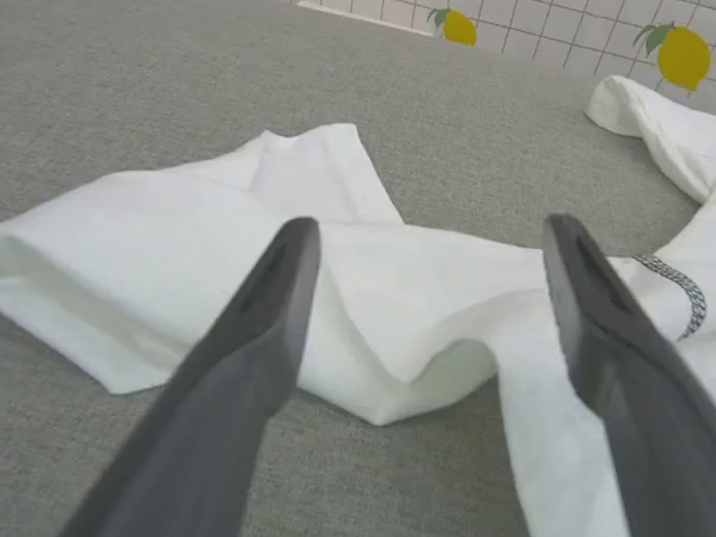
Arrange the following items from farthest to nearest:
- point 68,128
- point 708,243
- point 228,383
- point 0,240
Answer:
point 68,128 → point 708,243 → point 0,240 → point 228,383

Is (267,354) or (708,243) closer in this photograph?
(267,354)

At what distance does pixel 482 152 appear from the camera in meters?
0.28

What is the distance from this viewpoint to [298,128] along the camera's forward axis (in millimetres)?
271

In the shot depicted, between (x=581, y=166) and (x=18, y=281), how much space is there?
23.7 cm

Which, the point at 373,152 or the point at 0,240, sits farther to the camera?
the point at 373,152

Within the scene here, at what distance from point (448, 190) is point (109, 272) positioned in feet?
0.46

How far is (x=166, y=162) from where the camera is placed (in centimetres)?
24.5

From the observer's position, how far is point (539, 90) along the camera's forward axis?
33.9 cm

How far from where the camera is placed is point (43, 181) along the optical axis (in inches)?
9.07

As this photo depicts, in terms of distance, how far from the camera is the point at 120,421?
6.78 inches

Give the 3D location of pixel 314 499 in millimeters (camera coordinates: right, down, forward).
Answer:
(-11, 60, 163)

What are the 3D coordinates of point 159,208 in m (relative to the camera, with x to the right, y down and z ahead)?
(-0.060, -0.019, 0.181)

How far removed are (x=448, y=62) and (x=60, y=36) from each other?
22.1 cm

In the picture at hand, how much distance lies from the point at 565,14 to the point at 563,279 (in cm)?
84.9

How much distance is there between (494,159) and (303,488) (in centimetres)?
17.4

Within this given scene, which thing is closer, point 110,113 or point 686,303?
point 686,303

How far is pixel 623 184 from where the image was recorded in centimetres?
27.2

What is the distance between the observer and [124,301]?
17.0 centimetres

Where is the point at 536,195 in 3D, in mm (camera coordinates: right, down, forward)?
(80, -33, 257)

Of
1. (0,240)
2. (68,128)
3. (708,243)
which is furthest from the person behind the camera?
(68,128)

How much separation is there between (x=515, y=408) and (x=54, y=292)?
5.18 inches

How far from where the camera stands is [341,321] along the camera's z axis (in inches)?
7.07
